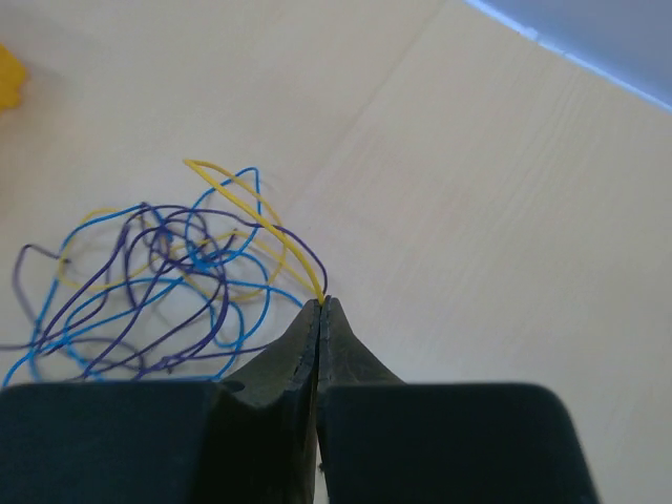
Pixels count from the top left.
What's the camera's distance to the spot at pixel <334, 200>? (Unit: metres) 0.254 m
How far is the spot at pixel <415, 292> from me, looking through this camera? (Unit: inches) 9.5 in
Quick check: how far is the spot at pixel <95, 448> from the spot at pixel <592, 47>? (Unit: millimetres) 356 mm
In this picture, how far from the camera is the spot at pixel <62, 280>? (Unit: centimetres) 23.6 cm
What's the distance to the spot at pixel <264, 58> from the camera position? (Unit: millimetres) 279 mm
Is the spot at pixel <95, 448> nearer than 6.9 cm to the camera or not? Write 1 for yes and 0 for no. 1
